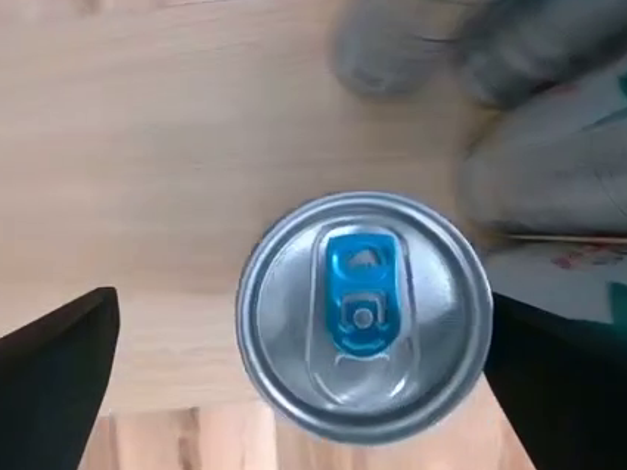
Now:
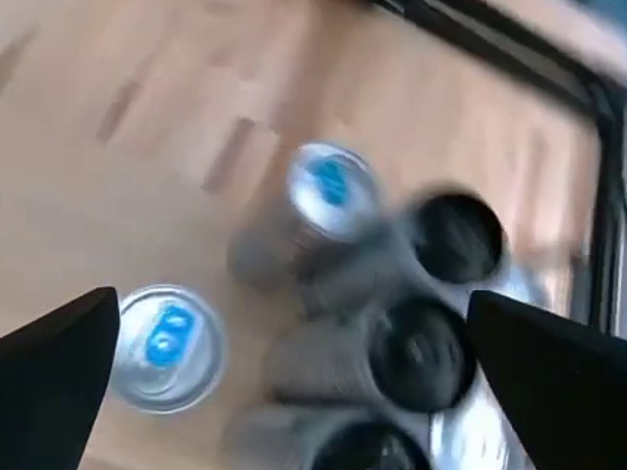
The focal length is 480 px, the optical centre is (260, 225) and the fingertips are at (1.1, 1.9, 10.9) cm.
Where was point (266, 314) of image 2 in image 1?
[426, 124]
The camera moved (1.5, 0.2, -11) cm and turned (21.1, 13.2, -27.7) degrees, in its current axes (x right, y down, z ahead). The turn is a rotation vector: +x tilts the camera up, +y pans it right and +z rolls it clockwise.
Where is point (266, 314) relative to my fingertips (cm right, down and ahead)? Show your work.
In image 1: (426, 124)
Lens distortion: small
With the camera's turn undone = (426, 124) rotated by (-21.1, -13.2, 27.7) degrees = (299, 357)
Shift in y = 357 - 314 = 43 px
Pixels from centre = 357 - 225 = 132 px
Depth = (focal length · move down - pixels from centre · move ahead) / shift = (480 · 0.2 - 132 · (-11)) / 43 = (96 - (-1452)) / 43 = 1548 / 43 = 36.0 cm
Right of the camera = (x - centre x) · depth / focal length = (266 - 260) · 36.0 / 480 = 0.5 cm
Down from the camera = (y - centre y) · depth / focal length = (314 - 225) · 36.0 / 480 = 6.7 cm
From the fingertips = (right, down, depth) - fingertips = (0.5, 6.7, 36.0) - (1.1, 1.9, 10.9) = (-0.6, 4.8, 25.1) cm
Between the fingers? no
